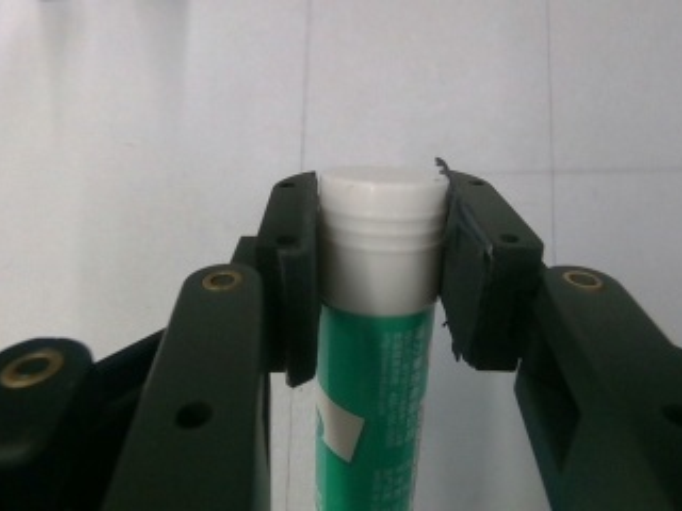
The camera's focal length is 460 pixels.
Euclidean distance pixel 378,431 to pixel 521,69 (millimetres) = 139
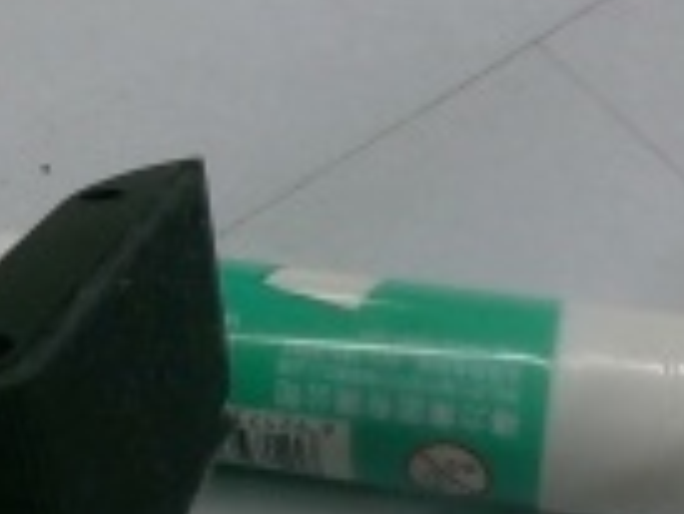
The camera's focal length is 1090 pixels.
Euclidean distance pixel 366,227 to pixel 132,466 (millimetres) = 79
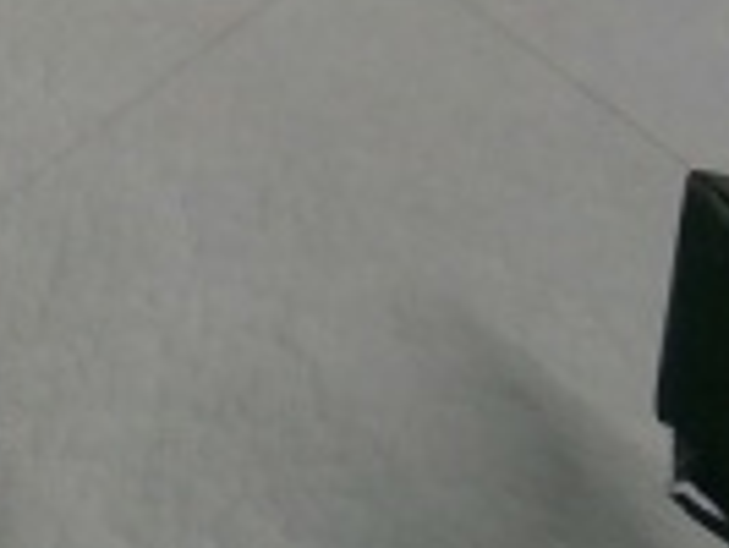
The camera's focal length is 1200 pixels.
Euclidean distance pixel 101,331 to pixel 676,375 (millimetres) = 63
